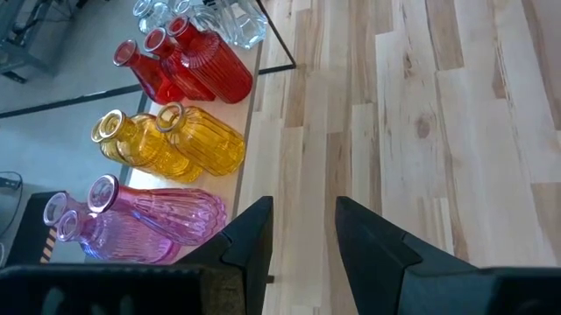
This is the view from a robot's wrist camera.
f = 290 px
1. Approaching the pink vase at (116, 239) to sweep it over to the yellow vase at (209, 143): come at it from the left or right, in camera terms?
Left
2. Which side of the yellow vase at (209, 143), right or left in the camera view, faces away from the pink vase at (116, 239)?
Right
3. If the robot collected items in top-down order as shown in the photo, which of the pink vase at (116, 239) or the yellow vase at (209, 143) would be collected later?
The pink vase
